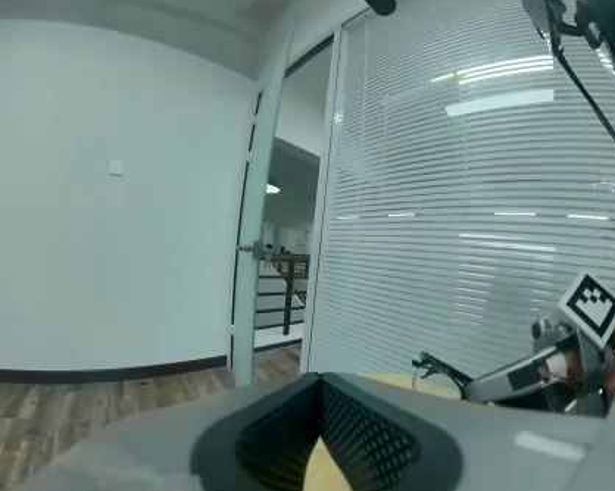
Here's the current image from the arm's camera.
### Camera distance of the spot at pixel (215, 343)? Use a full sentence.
As far as I can tell, the spot at pixel (215, 343) is 1.71 m from the camera.

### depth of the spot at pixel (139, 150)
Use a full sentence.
Seen from the camera, the spot at pixel (139, 150) lies at a depth of 1.29 m.

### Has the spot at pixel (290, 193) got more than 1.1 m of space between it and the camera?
Yes.

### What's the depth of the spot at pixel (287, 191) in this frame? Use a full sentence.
The picture puts the spot at pixel (287, 191) at a depth of 2.74 m.

